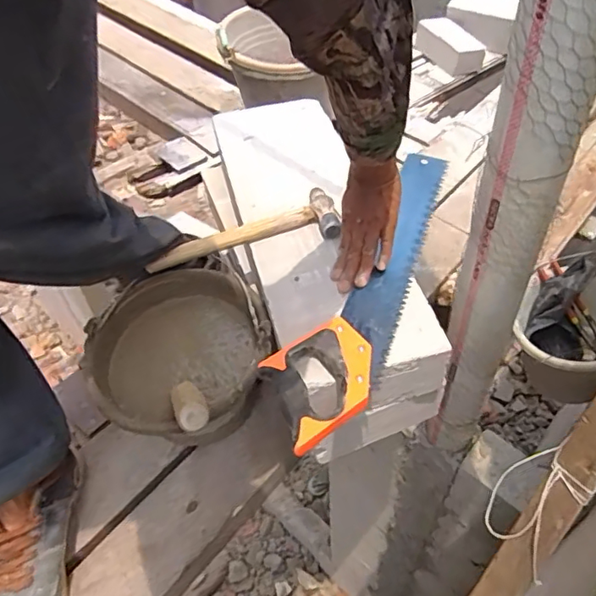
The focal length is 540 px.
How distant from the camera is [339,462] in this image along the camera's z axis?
140.7 centimetres

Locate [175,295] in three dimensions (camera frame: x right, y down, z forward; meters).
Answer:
(-0.176, -0.004, 0.827)

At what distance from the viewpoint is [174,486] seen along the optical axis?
0.783m

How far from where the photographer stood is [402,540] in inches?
54.00

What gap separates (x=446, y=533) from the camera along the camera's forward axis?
115.4 cm

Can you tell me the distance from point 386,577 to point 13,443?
4.581ft

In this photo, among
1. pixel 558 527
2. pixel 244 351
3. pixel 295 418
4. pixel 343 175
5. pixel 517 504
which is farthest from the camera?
pixel 343 175

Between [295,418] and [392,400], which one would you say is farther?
[392,400]

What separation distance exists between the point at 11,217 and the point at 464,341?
54.2 centimetres

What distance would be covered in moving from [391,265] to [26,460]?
496 mm

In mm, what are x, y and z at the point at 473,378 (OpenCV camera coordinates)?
(266, 123, 792)

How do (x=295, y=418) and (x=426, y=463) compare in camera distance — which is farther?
(x=426, y=463)

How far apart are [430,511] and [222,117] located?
0.912 meters

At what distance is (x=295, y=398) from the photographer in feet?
1.896

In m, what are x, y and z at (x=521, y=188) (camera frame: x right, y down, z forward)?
(0.228, -0.112, 0.534)

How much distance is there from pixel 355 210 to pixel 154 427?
1.192ft

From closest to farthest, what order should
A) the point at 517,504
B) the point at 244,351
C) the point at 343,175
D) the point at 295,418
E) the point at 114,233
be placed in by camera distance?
the point at 295,418
the point at 114,233
the point at 244,351
the point at 517,504
the point at 343,175

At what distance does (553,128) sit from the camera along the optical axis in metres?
0.480

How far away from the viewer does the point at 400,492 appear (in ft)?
3.970

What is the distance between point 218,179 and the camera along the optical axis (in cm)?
105.1

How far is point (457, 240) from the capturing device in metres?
1.017

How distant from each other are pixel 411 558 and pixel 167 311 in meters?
0.998

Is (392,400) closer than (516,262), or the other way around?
(516,262)
